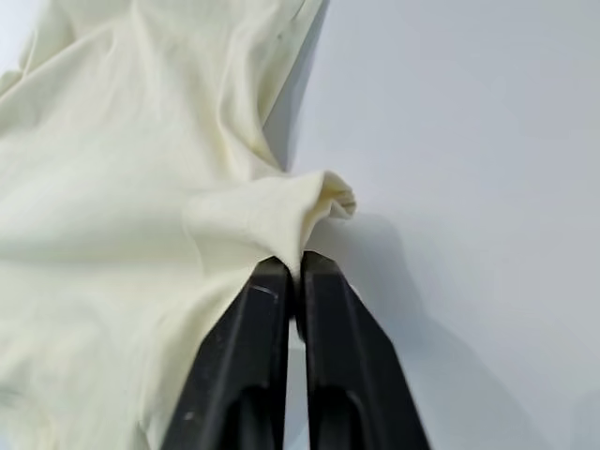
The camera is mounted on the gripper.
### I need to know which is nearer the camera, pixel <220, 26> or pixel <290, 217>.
Of pixel <220, 26> and pixel <290, 217>, nearest the camera position is pixel <290, 217>.

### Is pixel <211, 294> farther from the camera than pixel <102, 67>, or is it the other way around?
Between pixel <211, 294> and pixel <102, 67>, the more distant from the lens is pixel <102, 67>.

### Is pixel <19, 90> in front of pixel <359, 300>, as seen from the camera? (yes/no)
No

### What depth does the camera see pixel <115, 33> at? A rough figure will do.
The camera is separated from pixel <115, 33> by 9 inches.

